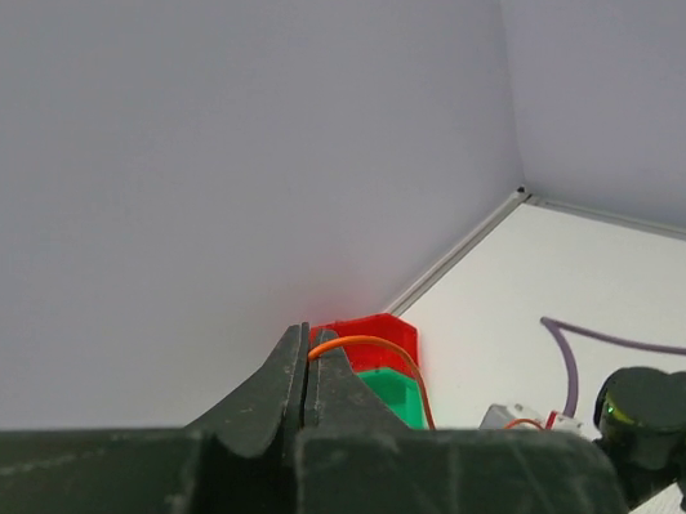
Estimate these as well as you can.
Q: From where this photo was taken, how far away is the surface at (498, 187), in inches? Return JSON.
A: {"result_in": 43.1}
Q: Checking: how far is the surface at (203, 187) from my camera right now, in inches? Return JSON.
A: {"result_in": 26.6}
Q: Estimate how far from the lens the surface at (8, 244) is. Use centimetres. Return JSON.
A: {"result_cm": 54.8}
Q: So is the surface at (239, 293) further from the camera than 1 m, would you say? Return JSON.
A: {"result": false}
